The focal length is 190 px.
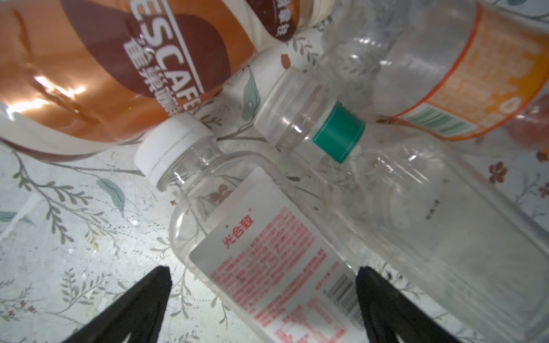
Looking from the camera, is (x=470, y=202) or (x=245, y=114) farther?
(x=245, y=114)

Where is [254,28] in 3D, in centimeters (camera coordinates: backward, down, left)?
(-9.2, -6.2, 0.5)

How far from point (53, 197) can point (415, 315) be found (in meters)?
0.199

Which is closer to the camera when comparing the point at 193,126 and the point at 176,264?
the point at 193,126

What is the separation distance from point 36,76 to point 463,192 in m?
0.170

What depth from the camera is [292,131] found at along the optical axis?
0.321 ft

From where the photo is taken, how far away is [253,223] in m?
0.086

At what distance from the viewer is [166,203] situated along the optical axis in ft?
0.431

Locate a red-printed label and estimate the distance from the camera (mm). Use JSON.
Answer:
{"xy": [268, 252], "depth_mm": 87}

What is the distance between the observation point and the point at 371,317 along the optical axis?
0.083 metres

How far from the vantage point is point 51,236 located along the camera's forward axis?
128 mm

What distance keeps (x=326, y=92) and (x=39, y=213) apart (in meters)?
0.193

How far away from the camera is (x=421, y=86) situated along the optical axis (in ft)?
0.287

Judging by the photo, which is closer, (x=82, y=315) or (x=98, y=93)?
(x=98, y=93)

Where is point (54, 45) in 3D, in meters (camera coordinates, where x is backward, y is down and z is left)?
(-0.064, -0.038, 0.070)

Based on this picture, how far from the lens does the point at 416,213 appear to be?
8.5 centimetres

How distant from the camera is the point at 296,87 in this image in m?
0.095

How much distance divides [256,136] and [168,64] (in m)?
0.066
